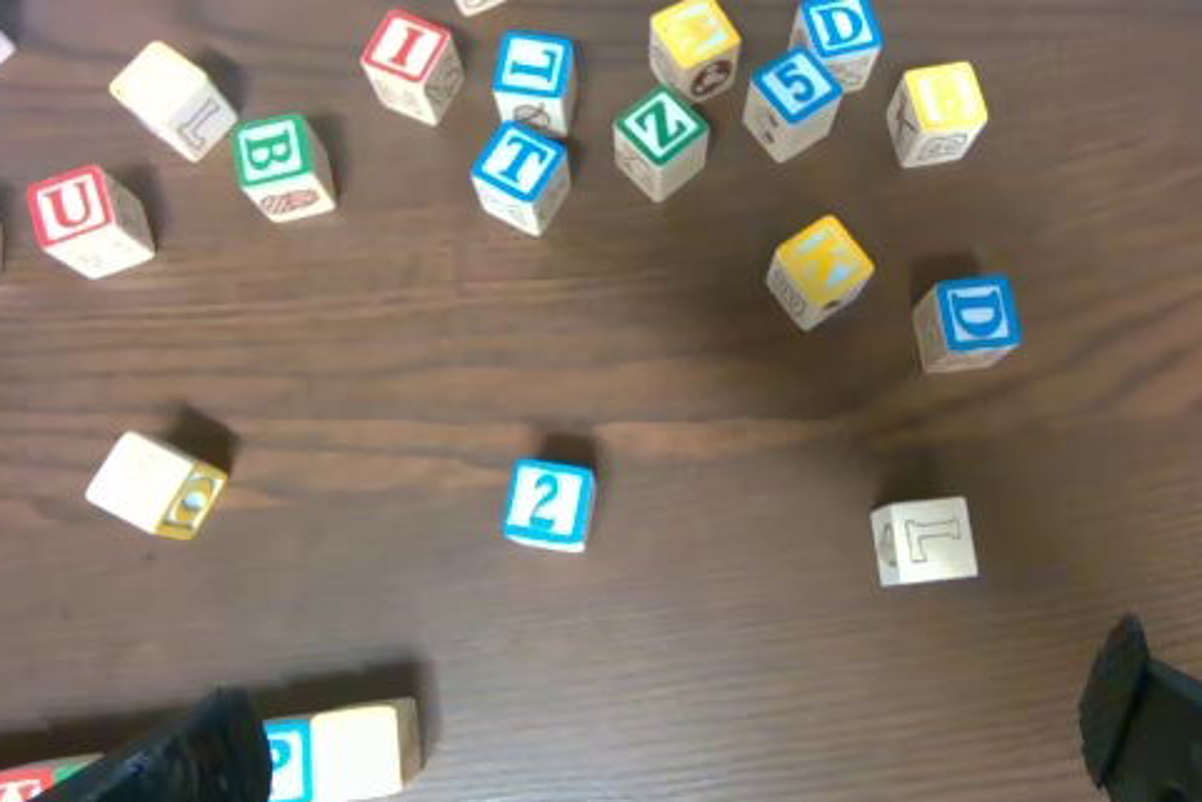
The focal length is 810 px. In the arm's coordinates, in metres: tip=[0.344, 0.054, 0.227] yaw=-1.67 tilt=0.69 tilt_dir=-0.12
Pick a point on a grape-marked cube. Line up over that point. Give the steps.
Grape-marked cube: pixel (521, 173)
Spot straight below the gripper: (649, 686)
Offset right in the image ≈ -0.055 m
Offset up in the image ≈ 0.202 m
Image right, in the arm's axes = (cos(yaw), sin(yaw)) = (cos(-1.67), sin(-1.67)) = (-0.099, -0.995)
Image up, in the arm's axes = (-sin(yaw), cos(yaw)) = (0.995, -0.099)
Move = offset right * image right + offset up * image up = -0.055 * (-0.099, -0.995) + 0.202 * (0.995, -0.099) = (0.206, 0.035) m
Goal = tip + move = (0.344, 0.054) + (0.206, 0.035) = (0.550, 0.089) m
Distance to move = sqrt(0.206^2 + 0.035^2) = 0.209 m
Lined up before the move (within 0.02 m)? 0.209 >= 0.02, so no
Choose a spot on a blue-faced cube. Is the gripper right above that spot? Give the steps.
Blue-faced cube: pixel (793, 101)
Spot straight below the gripper: (649, 686)
Offset right in the image ≈ 0.058 m
Offset up in the image ≈ 0.238 m
Image right, in the arm's axes = (cos(yaw), sin(yaw)) = (cos(-1.67), sin(-1.67)) = (-0.099, -0.995)
Image up, in the arm's axes = (-sin(yaw), cos(yaw)) = (0.995, -0.099)
Move = offset right * image right + offset up * image up = 0.058 * (-0.099, -0.995) + 0.238 * (0.995, -0.099) = (0.231, -0.081) m
Goal = tip + move = (0.344, 0.054) + (0.231, -0.081) = (0.575, -0.027) m
Distance to move = sqrt(0.231^2 + (-0.081)^2) = 0.245 m
Lined up (within 0.02 m)? 0.245 >= 0.02, so no
